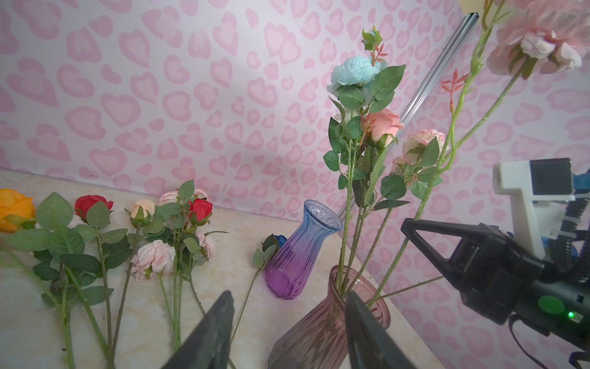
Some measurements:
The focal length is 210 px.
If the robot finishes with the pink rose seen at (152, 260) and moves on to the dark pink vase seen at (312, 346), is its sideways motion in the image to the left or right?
right
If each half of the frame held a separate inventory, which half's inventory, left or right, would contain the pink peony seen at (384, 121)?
right
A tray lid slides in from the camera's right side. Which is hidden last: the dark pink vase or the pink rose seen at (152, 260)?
the pink rose
